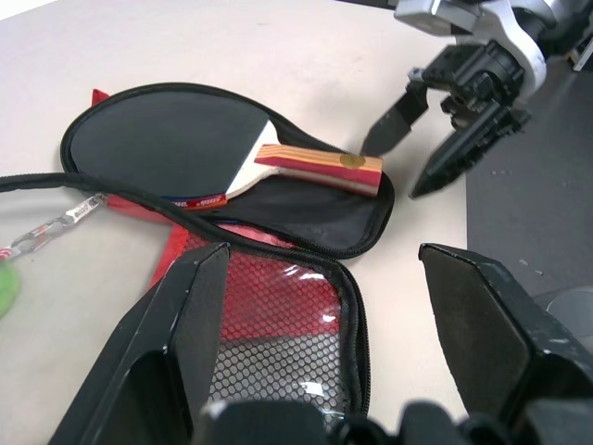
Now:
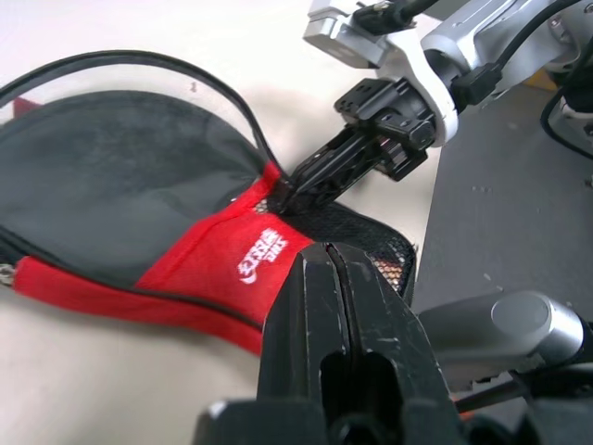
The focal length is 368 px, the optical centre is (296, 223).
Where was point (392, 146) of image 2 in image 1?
moved
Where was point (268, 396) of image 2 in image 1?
on the gripper
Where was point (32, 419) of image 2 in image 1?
out of view
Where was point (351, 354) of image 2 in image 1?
on the gripper
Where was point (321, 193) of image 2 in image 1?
moved
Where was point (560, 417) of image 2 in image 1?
on the gripper
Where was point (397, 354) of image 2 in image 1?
on the gripper
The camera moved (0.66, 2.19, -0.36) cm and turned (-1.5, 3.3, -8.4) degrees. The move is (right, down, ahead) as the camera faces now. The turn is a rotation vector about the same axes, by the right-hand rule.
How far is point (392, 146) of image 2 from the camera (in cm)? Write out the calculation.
Same point in image 1: it moved, so can't triangulate
Depth ≈ 21.3 cm
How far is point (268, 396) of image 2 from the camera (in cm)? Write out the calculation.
Same point in image 1: it moves with the camera, so can't triangulate
Depth ≈ 6.0 cm
